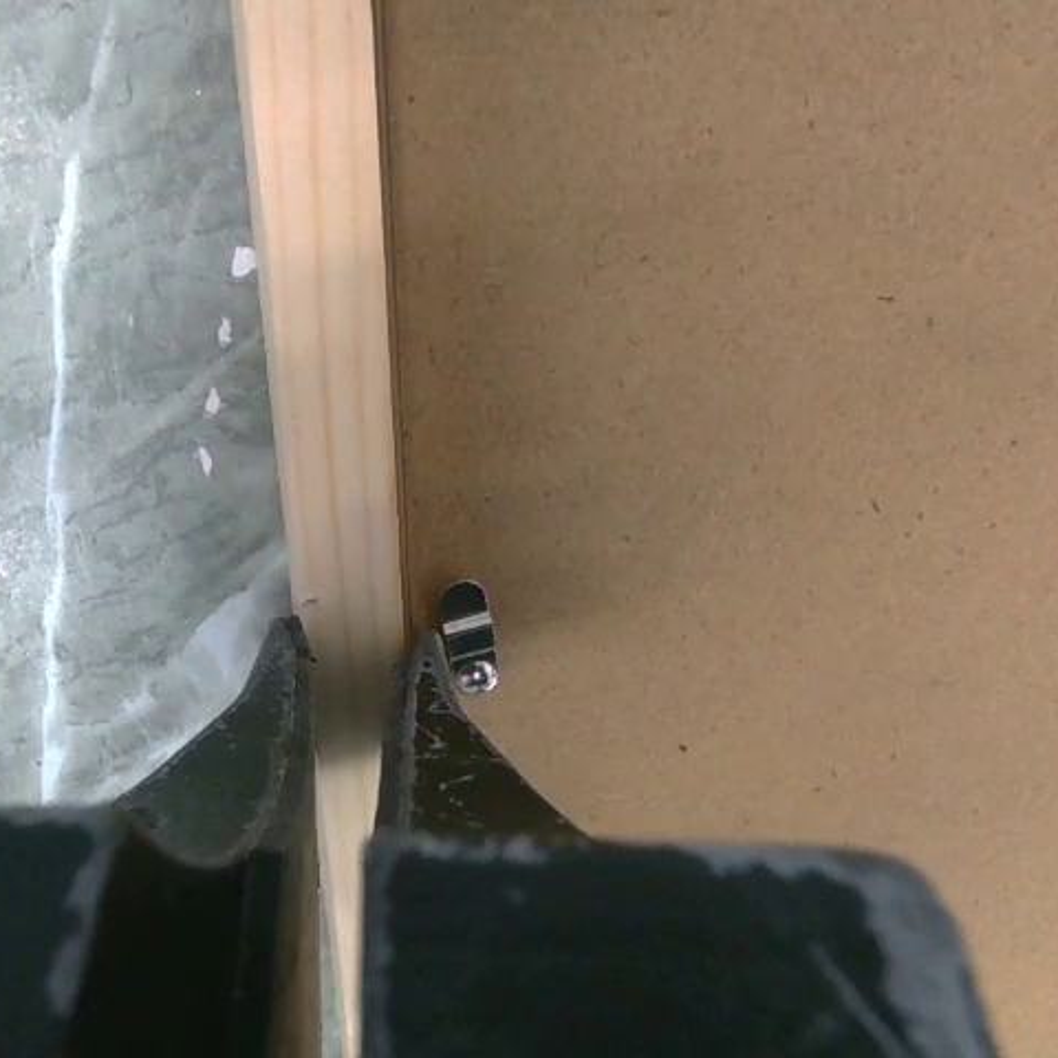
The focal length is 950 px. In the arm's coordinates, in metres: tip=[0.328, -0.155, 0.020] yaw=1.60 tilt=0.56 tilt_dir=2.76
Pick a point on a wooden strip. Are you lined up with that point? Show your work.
Wooden strip: pixel (333, 214)
Spot straight below the gripper: (364, 626)
Offset right in the image ~ -0.007 m
Offset up in the image ~ 0.065 m
Image right, in the arm's axes = (cos(yaw), sin(yaw)) = (cos(1.60), sin(1.60)) = (-0.029, 1.000)
Image up, in the arm's axes = (-sin(yaw), cos(yaw)) = (-1.000, -0.029)
Move = offset right * image right + offset up * image up = -0.007 * (-0.029, 1.000) + 0.065 * (-1.000, -0.029) = (-0.065, -0.009) m
Goal = tip + move = (0.328, -0.155) + (-0.065, -0.009) = (0.263, -0.164) m
Length of the move = sqrt((-0.065)**2 + (-0.009)**2) = 0.066 m
Lined up (within 0.02 m)? 0.066 >= 0.02, so no
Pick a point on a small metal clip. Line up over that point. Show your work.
Small metal clip: pixel (470, 640)
Spot straight below the gripper: (364, 626)
Offset right in the image ~ 0.017 m
Offset up in the image ~ -0.003 m
Image right, in the arm's axes = (cos(yaw), sin(yaw)) = (cos(1.60), sin(1.60)) = (-0.029, 1.000)
Image up, in the arm's axes = (-sin(yaw), cos(yaw)) = (-1.000, -0.029)
Move = offset right * image right + offset up * image up = 0.017 * (-0.029, 1.000) + (-0.003) * (-1.000, -0.029) = (0.003, 0.017) m
Goal = tip + move = (0.328, -0.155) + (0.003, 0.017) = (0.331, -0.138) m
Length of the move = sqrt(0.003**2 + 0.017**2) = 0.017 m
Lined up before moving (within 0.02 m)? 0.017 < 0.02, so yes
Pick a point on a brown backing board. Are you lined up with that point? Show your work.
Brown backing board: pixel (871, 274)
Spot straight below the gripper: (364, 626)
Offset right in the image ~ 0.080 m
Offset up in the image ~ 0.056 m
Image right, in the arm's axes = (cos(yaw), sin(yaw)) = (cos(1.60), sin(1.60)) = (-0.029, 1.000)
Image up, in the arm's axes = (-sin(yaw), cos(yaw)) = (-1.000, -0.029)
Move = offset right * image right + offset up * image up = 0.080 * (-0.029, 1.000) + 0.056 * (-1.000, -0.029) = (-0.058, 0.078) m
Goal = tip + move = (0.328, -0.155) + (-0.058, 0.078) = (0.270, -0.077) m
Length of the move = sqrt((-0.058)**2 + 0.078**2) = 0.097 m
Lined up (within 0.02 m)? 0.097 >= 0.02, so no
